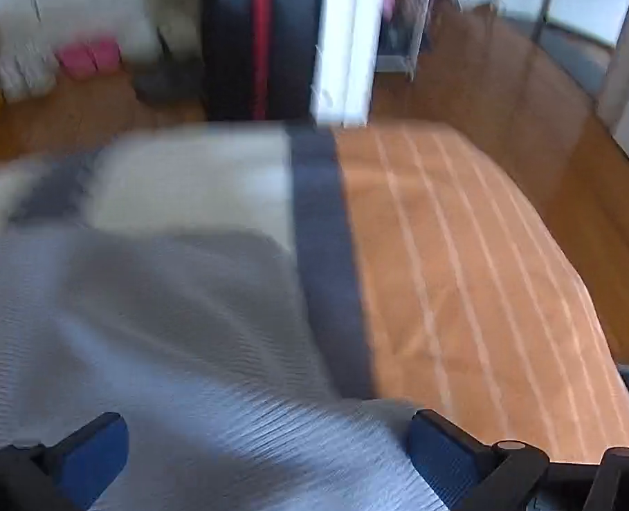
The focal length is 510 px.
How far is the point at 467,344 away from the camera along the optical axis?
230 mm

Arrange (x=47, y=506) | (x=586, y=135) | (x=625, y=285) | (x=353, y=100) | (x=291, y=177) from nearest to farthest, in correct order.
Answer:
(x=47, y=506) < (x=291, y=177) < (x=625, y=285) < (x=353, y=100) < (x=586, y=135)

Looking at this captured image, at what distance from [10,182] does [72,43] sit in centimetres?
141.3

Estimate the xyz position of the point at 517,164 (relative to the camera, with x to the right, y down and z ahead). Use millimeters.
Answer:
(493, -224, 1171)

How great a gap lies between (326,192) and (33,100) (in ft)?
4.292

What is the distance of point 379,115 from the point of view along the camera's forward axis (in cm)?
126.6

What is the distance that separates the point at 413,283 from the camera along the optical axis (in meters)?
0.252

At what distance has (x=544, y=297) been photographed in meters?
0.261

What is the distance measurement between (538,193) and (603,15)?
1.608 m

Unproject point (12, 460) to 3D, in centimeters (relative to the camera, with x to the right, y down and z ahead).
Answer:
(-5.4, 3.6, 7.6)

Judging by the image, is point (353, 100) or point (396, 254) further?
point (353, 100)

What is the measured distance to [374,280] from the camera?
0.250 m

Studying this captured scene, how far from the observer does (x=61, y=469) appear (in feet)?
0.291

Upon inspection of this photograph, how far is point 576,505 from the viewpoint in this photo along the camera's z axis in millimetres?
81

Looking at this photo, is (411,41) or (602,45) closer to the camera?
(411,41)

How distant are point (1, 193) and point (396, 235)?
0.252 metres

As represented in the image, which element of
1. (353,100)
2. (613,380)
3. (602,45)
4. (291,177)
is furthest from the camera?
(602,45)

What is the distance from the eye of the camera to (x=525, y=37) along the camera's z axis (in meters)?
1.874

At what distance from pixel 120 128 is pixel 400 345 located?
3.616ft

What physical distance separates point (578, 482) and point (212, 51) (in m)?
0.889

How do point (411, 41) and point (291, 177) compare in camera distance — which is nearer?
point (291, 177)

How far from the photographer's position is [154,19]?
148.5cm

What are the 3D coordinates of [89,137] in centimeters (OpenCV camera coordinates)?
(-52.6, -28.9, 112.5)
